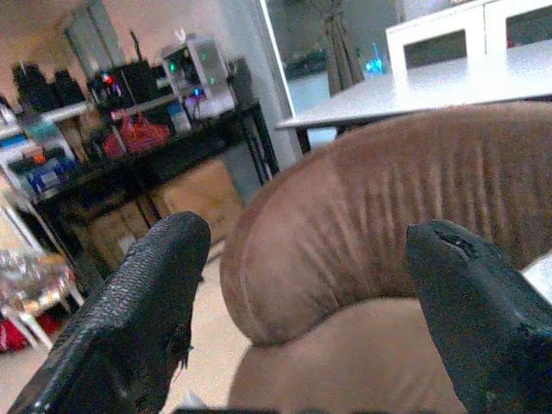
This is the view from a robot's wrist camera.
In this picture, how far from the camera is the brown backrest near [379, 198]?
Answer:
approximately 75.8 cm
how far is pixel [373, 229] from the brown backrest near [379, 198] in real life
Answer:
approximately 6.9 cm
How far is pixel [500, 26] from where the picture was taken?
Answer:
approximately 118.6 cm
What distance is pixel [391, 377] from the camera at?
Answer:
approximately 59.9 cm
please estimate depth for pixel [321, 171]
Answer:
approximately 80.8 cm
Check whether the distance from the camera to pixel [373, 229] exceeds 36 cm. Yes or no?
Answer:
yes
